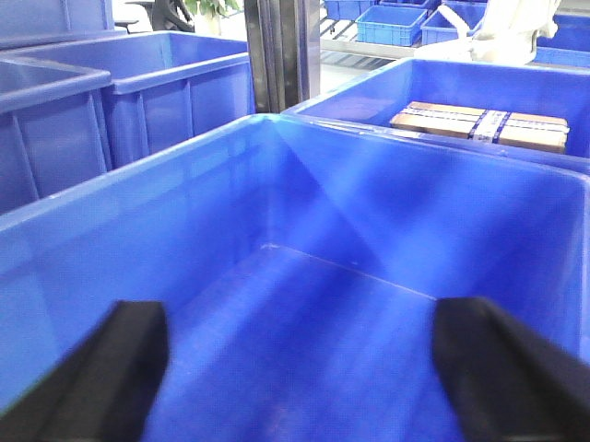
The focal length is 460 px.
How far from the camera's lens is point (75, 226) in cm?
31.5

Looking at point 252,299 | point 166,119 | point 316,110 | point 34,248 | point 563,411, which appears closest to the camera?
point 563,411

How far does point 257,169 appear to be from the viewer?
49.1cm

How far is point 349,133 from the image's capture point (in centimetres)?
44.8

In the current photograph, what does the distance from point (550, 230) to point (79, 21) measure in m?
1.074

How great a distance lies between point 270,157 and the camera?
497 mm

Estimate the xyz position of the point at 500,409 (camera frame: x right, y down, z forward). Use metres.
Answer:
(0.034, 0.033, 0.075)

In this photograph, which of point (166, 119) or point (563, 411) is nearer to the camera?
point (563, 411)

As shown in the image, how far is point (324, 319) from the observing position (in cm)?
43.8

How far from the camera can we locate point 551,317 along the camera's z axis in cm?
33.3

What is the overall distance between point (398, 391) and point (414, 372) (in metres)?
0.025

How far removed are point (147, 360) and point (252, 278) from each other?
0.400 m

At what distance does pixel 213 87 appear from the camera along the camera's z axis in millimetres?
789

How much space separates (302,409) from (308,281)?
0.508 feet

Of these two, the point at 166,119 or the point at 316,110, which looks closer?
the point at 316,110

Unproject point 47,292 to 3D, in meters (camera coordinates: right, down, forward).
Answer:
(-0.166, 0.057, 0.311)

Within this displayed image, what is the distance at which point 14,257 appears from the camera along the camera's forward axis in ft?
0.929

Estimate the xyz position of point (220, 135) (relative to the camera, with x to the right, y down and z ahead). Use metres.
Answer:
(-0.068, -0.068, 0.429)

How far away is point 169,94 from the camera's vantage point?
697mm

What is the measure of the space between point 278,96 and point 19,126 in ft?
1.211

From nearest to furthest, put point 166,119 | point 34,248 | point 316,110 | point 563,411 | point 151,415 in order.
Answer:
point 563,411 → point 34,248 → point 151,415 → point 316,110 → point 166,119

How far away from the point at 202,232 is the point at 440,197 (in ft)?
0.744

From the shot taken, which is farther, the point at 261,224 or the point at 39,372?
the point at 261,224
